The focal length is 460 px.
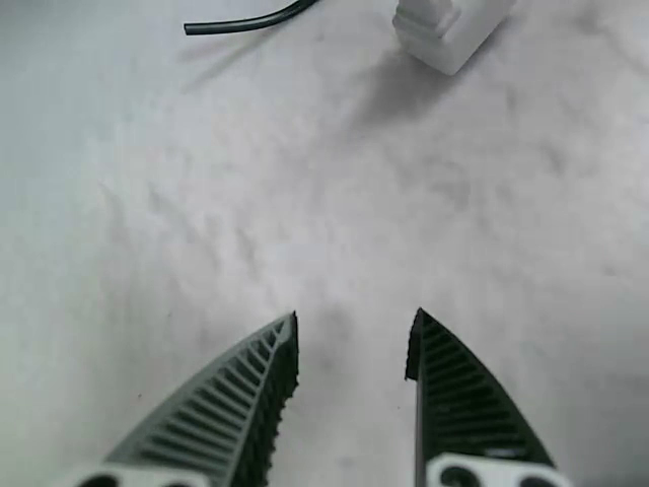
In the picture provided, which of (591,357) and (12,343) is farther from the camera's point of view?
(12,343)

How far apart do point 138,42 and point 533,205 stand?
0.204 meters

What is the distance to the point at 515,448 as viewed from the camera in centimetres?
7.9

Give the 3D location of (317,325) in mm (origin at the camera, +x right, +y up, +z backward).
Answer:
(-3, -30, -170)

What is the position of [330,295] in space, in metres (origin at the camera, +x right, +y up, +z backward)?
(0.001, -0.019, -0.172)

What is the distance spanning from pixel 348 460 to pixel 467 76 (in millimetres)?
150

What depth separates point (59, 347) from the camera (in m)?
0.196

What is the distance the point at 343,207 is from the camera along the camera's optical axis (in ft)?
0.593

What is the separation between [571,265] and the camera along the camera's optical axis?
0.504 ft

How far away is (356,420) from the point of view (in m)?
0.158

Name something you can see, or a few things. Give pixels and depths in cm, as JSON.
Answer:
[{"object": "white plastic outlet block", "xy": [445, 30], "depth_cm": 16.2}]

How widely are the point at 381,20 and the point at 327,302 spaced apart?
0.124m

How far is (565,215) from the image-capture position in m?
0.159

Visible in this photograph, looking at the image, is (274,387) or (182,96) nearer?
(274,387)

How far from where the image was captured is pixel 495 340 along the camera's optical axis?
0.503 ft

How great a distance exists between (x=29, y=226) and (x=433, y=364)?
205 mm

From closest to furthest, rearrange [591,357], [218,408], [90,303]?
1. [218,408]
2. [591,357]
3. [90,303]

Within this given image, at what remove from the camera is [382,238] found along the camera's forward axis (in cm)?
17.3
